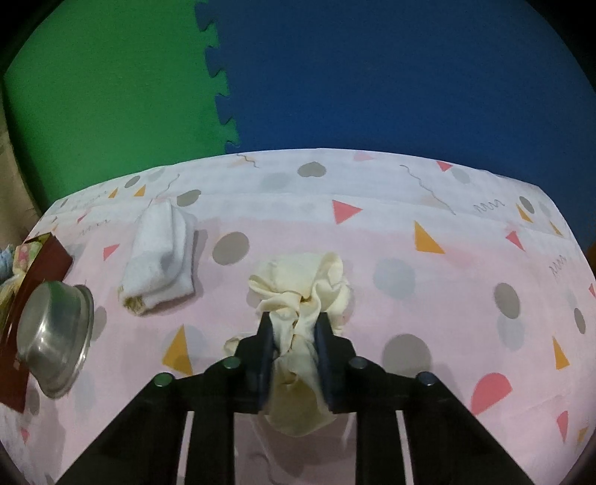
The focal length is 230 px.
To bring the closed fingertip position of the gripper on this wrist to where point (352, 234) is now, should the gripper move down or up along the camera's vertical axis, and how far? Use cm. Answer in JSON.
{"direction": "up", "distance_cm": 5.4}

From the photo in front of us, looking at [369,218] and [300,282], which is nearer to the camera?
[300,282]

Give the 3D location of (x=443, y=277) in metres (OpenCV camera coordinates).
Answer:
(0.107, 0.014, 0.139)

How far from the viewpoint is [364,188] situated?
20.8 centimetres

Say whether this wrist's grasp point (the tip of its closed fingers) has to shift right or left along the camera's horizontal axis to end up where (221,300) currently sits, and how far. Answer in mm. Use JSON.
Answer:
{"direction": "left", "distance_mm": 49}

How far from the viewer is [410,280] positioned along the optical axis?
141 millimetres

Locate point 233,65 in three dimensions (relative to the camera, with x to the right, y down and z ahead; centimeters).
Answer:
(-7.6, -24.1, 20.5)

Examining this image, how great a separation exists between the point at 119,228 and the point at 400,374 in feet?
1.00

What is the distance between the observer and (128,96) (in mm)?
224

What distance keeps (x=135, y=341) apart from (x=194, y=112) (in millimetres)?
297

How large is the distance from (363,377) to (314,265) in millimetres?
69

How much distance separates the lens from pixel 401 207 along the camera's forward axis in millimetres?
188

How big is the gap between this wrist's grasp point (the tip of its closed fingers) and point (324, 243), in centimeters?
6.4

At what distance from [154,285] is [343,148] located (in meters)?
0.26

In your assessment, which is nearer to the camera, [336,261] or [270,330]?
[270,330]

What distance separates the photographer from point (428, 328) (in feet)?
0.39

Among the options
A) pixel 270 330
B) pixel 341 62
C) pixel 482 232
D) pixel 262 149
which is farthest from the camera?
pixel 262 149

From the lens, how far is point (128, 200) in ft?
0.84

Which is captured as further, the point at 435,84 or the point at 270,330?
the point at 435,84

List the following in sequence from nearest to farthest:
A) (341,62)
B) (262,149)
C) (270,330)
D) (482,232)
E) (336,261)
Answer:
1. (270,330)
2. (336,261)
3. (482,232)
4. (341,62)
5. (262,149)

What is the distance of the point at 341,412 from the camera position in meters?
0.07

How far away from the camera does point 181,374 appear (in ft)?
0.37

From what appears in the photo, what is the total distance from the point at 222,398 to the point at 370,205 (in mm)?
184

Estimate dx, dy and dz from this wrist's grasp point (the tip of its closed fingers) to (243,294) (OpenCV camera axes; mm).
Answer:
(-34, -12, 17)

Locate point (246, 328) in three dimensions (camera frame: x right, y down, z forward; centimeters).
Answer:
(-2.8, 4.3, 13.1)

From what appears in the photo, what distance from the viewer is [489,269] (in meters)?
0.14

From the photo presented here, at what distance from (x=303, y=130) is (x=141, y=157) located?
28.0 cm
